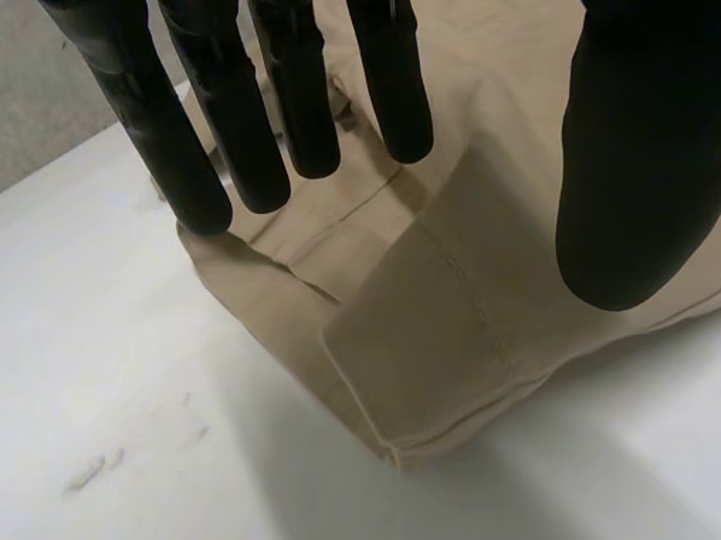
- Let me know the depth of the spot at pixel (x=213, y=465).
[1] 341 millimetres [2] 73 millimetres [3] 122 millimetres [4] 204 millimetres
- 4
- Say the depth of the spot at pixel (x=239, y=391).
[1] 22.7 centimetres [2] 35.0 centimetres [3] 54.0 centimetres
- 1
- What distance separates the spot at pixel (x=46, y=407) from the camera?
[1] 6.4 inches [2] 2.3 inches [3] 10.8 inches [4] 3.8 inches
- 3
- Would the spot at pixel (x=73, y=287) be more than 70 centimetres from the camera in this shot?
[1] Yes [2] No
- 2
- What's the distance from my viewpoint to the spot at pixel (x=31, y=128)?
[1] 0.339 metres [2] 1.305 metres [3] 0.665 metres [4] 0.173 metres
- 3
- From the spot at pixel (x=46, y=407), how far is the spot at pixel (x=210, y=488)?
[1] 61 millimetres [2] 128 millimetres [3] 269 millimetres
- 2
